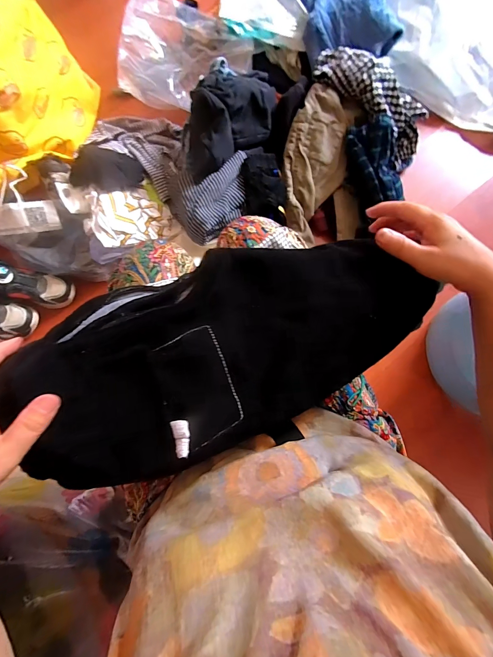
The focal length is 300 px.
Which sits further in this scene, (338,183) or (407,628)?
(338,183)

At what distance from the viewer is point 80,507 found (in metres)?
0.542

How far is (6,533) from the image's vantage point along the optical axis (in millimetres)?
452

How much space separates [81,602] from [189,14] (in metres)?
1.294

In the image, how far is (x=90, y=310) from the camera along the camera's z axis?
296mm

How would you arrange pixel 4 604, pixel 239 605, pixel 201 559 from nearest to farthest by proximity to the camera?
1. pixel 239 605
2. pixel 201 559
3. pixel 4 604

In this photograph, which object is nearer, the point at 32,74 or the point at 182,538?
the point at 182,538

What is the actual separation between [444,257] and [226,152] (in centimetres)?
58.5

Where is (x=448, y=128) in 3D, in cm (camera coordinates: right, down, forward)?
(59.5, -58.0, 90.2)

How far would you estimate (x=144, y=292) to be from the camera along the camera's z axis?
31.6 centimetres

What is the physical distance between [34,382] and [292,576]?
242 mm

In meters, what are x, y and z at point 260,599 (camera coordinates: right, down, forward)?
(0.008, 0.160, 0.170)

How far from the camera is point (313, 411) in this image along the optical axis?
1.154ft

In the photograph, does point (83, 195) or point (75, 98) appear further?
point (75, 98)

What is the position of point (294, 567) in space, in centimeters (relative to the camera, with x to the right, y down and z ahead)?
(3.2, 15.5, 18.7)

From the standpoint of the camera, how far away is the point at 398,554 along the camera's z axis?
0.593 feet

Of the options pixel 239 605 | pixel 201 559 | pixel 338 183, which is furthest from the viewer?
pixel 338 183

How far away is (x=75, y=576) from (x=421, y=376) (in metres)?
0.842

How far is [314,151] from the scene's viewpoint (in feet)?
2.515

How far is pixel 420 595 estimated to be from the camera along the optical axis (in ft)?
0.495

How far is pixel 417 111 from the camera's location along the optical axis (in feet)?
2.595

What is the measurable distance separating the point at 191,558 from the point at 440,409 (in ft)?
2.518

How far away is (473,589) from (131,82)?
43.32 inches
